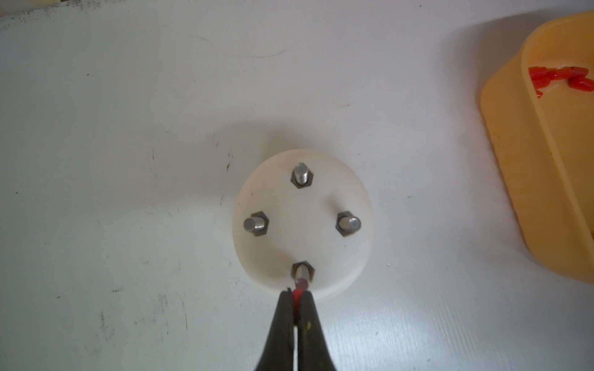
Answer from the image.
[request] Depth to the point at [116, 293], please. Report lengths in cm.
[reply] Roughly 23.6 cm from the viewpoint.
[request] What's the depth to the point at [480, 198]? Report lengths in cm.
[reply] About 23.7 cm from the camera.
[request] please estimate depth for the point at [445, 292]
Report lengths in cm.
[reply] About 22.5 cm from the camera.
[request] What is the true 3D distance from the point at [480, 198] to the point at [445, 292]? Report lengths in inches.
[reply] I get 4.2 in.
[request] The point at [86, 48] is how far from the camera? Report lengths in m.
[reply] It's roughly 0.284 m from the lens.
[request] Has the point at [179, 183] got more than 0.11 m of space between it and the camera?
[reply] yes
